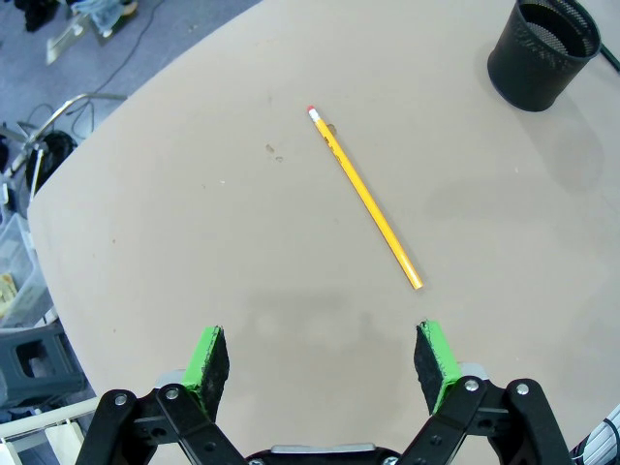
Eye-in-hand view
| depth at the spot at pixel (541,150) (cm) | 27.3 |
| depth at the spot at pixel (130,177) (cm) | 33.6 |
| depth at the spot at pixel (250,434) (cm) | 28.4 |
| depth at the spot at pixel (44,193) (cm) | 36.0 |
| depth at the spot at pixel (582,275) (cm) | 25.2 |
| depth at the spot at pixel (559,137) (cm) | 27.1 |
